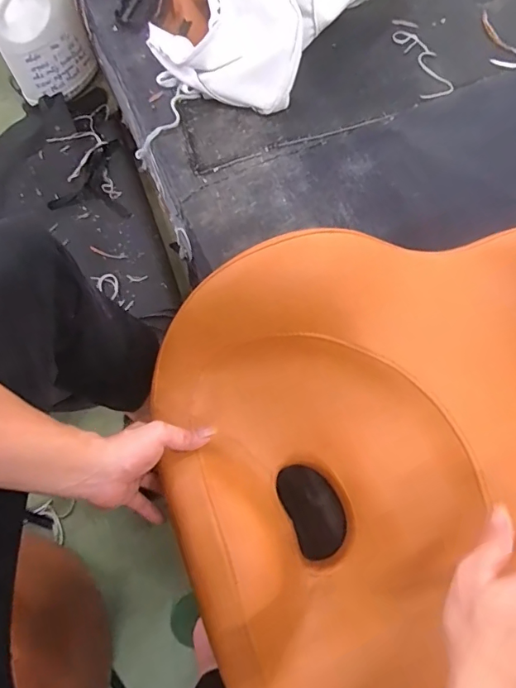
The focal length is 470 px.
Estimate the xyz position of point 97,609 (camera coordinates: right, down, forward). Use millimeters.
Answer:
(-224, 365, 712)

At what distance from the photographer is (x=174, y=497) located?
0.519 m

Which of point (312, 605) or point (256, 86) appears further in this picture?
point (256, 86)

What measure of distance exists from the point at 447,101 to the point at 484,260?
408mm

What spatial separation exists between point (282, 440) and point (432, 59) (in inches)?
27.72

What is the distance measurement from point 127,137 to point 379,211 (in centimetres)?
61.3

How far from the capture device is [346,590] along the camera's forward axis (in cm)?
52.2

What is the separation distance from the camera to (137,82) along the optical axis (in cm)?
75.8

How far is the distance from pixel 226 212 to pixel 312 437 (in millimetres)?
351

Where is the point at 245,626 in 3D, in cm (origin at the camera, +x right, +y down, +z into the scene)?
(-1.2, 26.9, 49.6)

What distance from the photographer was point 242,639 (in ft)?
1.625

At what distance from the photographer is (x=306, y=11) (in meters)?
0.663

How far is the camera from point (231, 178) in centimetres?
70.5

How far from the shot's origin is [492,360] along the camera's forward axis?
51.8cm

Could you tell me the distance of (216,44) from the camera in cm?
66.9

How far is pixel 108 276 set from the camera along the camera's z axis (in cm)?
94.0

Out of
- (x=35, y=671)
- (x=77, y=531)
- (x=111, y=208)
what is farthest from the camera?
(x=111, y=208)

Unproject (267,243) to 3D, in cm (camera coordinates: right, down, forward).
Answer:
(1.1, -11.0, 49.8)

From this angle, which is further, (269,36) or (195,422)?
(269,36)

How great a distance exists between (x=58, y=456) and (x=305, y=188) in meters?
0.503

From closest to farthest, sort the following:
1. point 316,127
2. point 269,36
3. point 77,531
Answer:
point 269,36 → point 316,127 → point 77,531

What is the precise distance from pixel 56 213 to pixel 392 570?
878 millimetres

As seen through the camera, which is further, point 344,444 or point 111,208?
point 111,208
